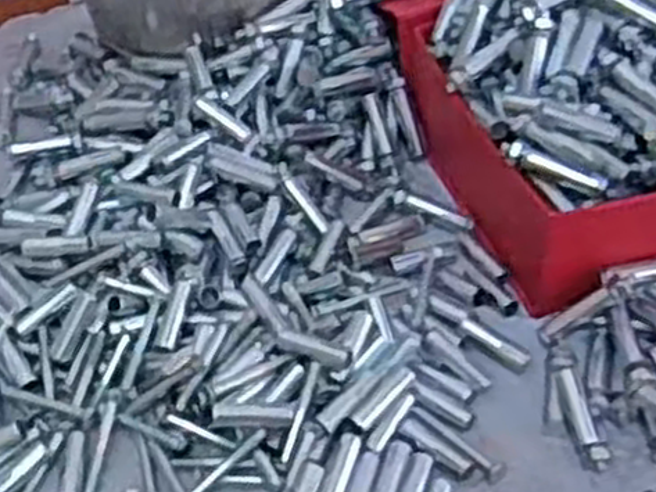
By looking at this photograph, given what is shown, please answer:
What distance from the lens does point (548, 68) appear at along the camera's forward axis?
0.60 m

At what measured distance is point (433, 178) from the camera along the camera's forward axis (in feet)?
2.27

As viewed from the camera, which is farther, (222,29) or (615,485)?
(222,29)

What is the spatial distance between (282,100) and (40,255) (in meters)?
0.18

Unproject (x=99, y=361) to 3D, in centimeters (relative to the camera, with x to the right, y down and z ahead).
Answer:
(-12.1, 6.1, 57.7)

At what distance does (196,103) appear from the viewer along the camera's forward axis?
0.67m

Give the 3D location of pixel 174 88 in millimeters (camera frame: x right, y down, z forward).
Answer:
(-98, -101, 700)

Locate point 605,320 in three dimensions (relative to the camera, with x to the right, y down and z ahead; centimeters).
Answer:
(14.4, 3.9, 58.4)

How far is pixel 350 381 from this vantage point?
0.56 m

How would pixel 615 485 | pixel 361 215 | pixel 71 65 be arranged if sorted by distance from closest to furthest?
pixel 615 485, pixel 361 215, pixel 71 65

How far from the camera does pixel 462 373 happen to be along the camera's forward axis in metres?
0.57

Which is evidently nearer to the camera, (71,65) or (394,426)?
(394,426)

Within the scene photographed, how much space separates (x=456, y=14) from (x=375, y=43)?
0.261 ft

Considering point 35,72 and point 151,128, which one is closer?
point 151,128

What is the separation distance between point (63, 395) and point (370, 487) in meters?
0.17

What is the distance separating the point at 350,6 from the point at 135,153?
17.0cm

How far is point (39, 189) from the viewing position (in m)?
0.67

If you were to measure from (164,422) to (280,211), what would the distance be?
151 mm

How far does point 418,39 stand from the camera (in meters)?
0.67

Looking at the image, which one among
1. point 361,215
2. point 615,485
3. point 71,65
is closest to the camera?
point 615,485

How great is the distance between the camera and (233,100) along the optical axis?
2.233 ft

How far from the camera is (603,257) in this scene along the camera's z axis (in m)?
0.59

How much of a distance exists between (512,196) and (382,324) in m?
0.10
